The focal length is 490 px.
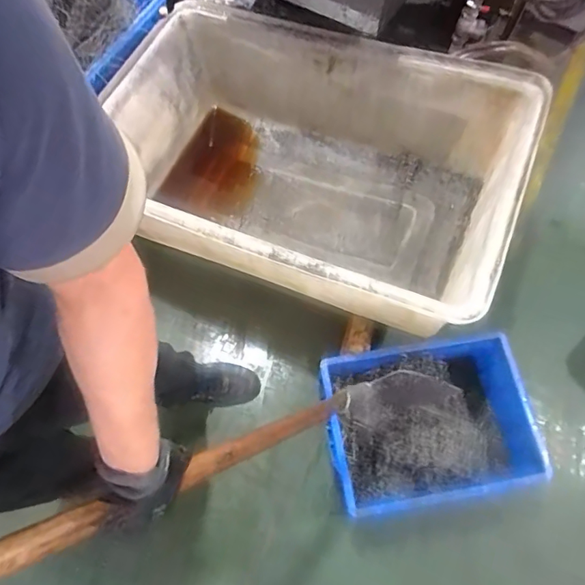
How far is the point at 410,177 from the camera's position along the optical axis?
148.6 cm

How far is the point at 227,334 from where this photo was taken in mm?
1360

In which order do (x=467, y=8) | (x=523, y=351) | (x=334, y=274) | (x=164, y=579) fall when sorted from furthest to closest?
(x=523, y=351) > (x=467, y=8) > (x=164, y=579) > (x=334, y=274)

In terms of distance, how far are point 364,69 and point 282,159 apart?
0.387 meters

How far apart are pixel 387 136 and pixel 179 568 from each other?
4.173 ft

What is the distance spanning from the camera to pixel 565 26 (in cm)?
177.7

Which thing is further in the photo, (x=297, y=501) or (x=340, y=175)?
(x=340, y=175)

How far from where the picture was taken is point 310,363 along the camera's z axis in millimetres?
1323

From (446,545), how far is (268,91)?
1330 millimetres

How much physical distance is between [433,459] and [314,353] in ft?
1.327

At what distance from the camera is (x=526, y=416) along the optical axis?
113.5 cm

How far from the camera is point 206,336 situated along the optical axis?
134.8 centimetres

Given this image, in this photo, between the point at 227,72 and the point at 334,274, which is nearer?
the point at 334,274

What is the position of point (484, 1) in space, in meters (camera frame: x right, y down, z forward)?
(0.500, -0.756, 1.251)

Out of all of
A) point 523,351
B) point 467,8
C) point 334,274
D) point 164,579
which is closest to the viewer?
point 334,274

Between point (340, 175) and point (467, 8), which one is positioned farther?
point (340, 175)

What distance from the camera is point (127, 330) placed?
0.417 metres

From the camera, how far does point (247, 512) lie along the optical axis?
120.0 centimetres

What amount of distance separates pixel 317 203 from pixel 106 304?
1.129 metres

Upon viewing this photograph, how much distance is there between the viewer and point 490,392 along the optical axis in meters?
1.198

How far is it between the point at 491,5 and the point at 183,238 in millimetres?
1017

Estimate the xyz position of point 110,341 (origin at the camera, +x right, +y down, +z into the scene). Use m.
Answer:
(-0.155, 0.042, 0.416)

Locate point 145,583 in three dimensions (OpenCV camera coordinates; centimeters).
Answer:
(-33.1, 65.7, 110.3)
